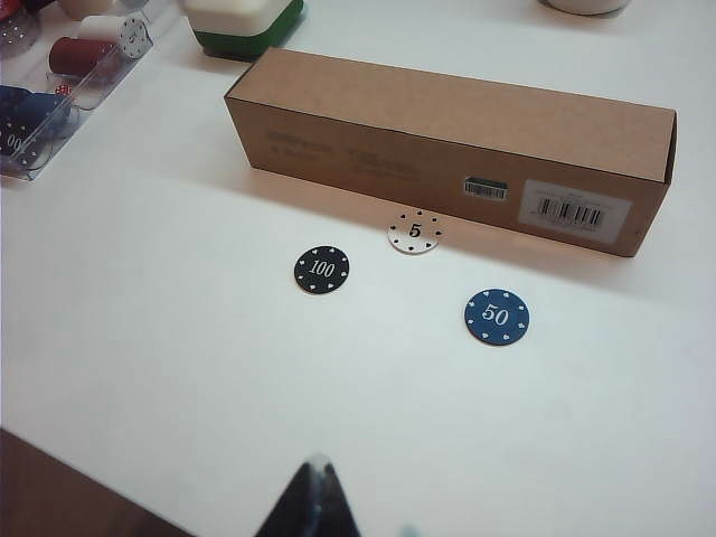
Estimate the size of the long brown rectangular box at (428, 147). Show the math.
True size ≈ 28.8 cm
Endpoints: (232, 117), (669, 186)
Apparent size = √((669 - 232)² + (186 - 117)²) = 442 px
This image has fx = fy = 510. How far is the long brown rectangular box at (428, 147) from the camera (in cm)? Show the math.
Distance from the camera = focal length · true size / apparent size = 510 · 28.8 / 442 = 33.2 cm
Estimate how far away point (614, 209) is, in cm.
30.1
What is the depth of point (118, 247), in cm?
38.4
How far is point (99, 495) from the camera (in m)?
0.30
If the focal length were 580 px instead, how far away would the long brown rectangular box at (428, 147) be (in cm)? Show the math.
Distance from the camera = focal length · true size / apparent size = 580 · 28.8 / 442 = 37.8 cm
